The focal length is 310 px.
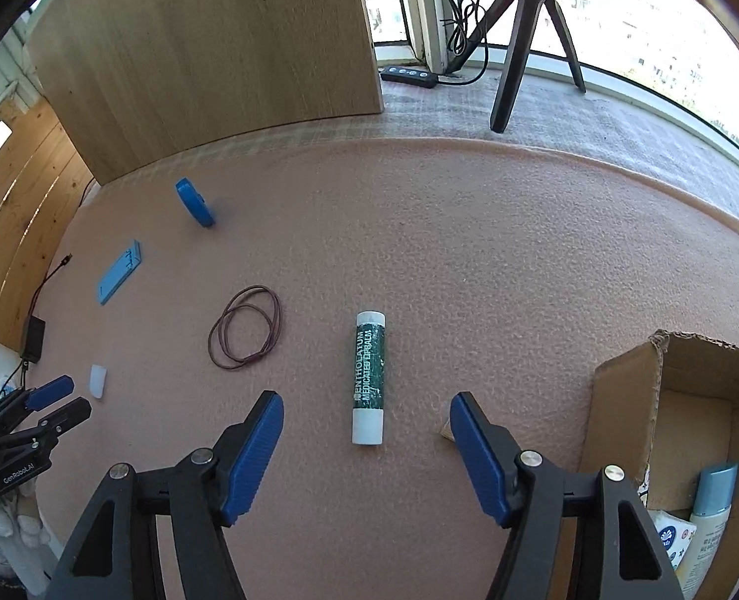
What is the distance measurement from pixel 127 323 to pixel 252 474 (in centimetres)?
24.8

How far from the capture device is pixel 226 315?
20.1cm

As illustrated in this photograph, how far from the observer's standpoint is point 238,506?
60 mm

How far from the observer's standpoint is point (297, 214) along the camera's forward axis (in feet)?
0.739

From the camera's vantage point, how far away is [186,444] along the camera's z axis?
167 millimetres

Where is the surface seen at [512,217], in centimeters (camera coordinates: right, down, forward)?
(9.8, -5.7, 18.9)

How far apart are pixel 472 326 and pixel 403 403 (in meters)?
0.058

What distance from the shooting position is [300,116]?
0.922 ft

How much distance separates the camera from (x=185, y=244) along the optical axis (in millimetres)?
244

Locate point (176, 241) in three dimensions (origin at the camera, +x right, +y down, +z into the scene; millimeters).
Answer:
(-184, -58, 249)

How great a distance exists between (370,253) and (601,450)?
0.178m

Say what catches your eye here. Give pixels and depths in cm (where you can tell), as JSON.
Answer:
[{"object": "tripod", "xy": [518, 47]}, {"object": "green lip balm stick", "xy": [370, 377], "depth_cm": 15.1}, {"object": "open cardboard box", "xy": [627, 409]}, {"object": "white block", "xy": [99, 381]}]

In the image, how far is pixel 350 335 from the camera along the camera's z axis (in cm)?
17.7

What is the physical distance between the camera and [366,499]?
0.138 metres

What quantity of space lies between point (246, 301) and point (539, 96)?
36.7cm

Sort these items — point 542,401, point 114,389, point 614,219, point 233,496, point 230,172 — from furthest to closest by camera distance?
point 230,172, point 114,389, point 614,219, point 542,401, point 233,496

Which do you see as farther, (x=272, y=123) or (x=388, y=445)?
(x=272, y=123)

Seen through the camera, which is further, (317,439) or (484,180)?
(484,180)
